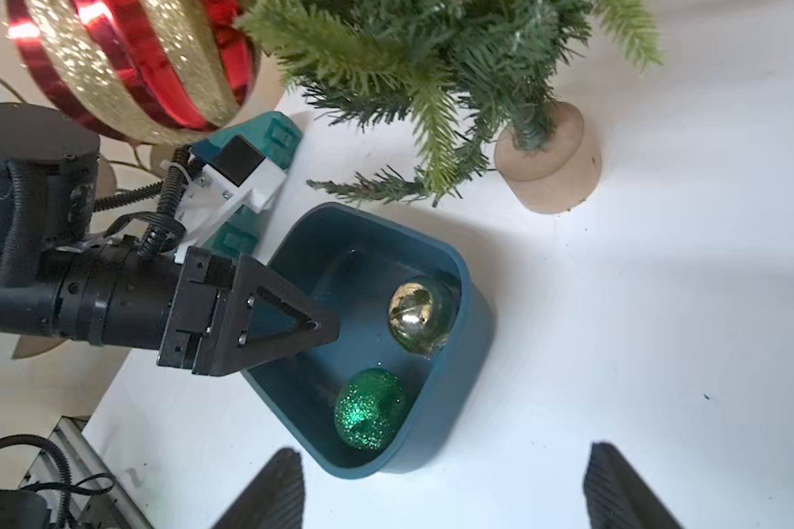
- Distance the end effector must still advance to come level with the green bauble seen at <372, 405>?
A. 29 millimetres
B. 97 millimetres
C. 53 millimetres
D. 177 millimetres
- D
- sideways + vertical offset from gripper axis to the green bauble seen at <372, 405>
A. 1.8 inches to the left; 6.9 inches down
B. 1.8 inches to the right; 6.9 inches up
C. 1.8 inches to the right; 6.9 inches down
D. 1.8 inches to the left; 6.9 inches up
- A
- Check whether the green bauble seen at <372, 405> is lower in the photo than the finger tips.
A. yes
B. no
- B
